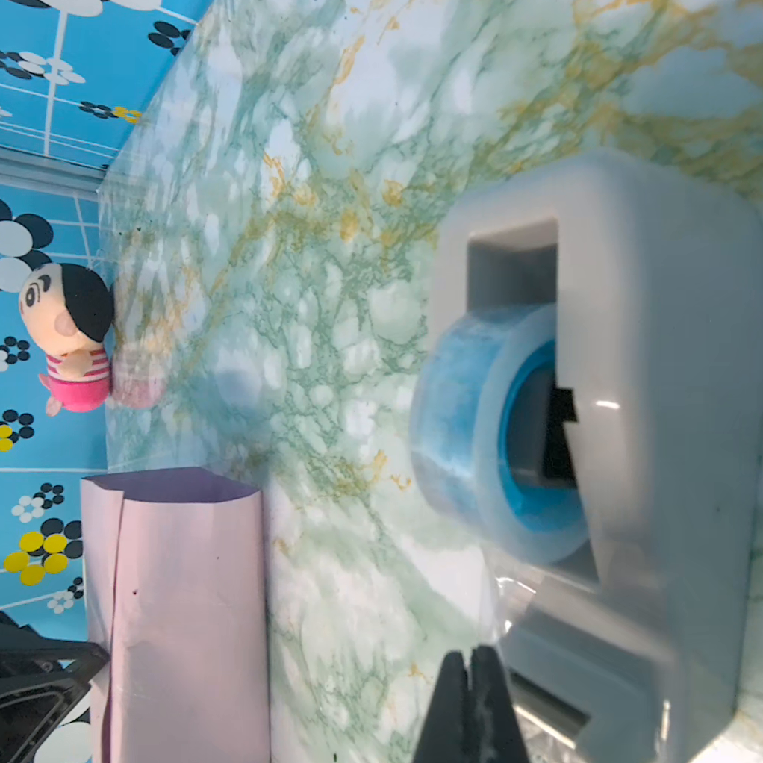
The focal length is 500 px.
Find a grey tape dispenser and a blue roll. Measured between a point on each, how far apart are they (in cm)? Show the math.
Grey tape dispenser: pixel (668, 461), depth ≈ 8.4 cm
Blue roll: pixel (473, 420), depth ≈ 8.3 cm
Gap in the image plane ≈ 3.3 cm
Depth gap = 8.4 - 8.3 = 0.1 cm
Distance = √(gap in the image plane² + depth gap²) = √(3.3² + 0.1²) = 3.3 cm
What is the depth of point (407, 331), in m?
0.188
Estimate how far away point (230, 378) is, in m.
0.327
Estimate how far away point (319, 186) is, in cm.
23.4
